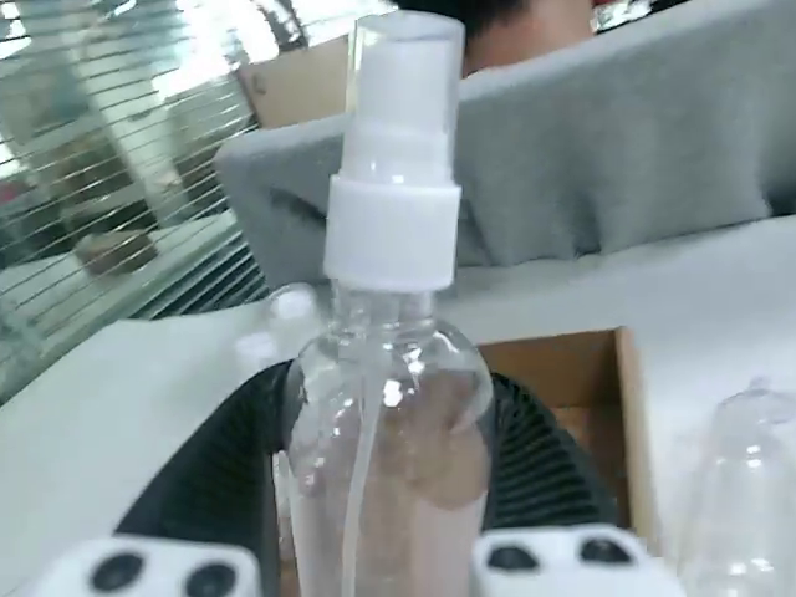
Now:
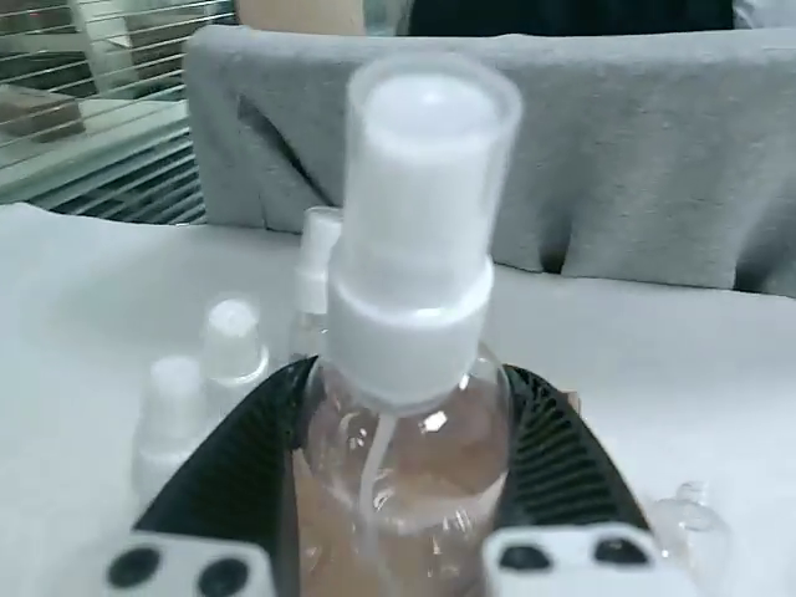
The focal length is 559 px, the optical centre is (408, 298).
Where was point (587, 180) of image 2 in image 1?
[587, 164]
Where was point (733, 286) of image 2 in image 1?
[769, 214]
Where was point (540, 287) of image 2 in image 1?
[580, 269]
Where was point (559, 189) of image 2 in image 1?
[564, 179]
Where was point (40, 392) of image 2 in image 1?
hidden
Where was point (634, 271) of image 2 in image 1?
[664, 232]
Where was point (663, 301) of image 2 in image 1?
[701, 252]
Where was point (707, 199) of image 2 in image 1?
[704, 147]
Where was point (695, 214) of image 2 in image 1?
[699, 163]
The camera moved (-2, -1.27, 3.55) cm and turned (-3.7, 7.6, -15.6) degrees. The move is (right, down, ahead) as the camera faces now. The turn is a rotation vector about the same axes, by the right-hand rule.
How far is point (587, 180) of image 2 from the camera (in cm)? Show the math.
In image 1: (587, 164)
Lens distortion: small
With the camera's turn undone = (587, 164) rotated by (3.7, -7.6, 15.6) degrees = (544, 174)
Shift in x = 544 − 587 = -43 px
Pixels from centre = 544 − 408 = 136 px
Depth = (focal length × move right − pixels from centre × move ahead) ÷ shift = (559 × (-2) − 136 × 3.55) ÷ (-43) = (-1118 − 482.8) ÷ (-43) = -1600.8 ÷ (-43) = 37.2 cm
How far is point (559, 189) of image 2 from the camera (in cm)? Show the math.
In image 1: (564, 179)
Lens distortion: small
With the camera's turn undone = (564, 179) rotated by (3.7, -7.6, 15.6) degrees = (519, 181)
Shift in x = 519 − 559 = -40 px
Pixels from centre = 519 − 408 = 111 px
Depth = (focal length × move right − pixels from centre × move ahead) ÷ shift = (559 × (-2) − 111 × 3.55) ÷ (-40) = (-1118 − 394.05) ÷ (-40) = -1512.05 ÷ (-40) = 37.8 cm
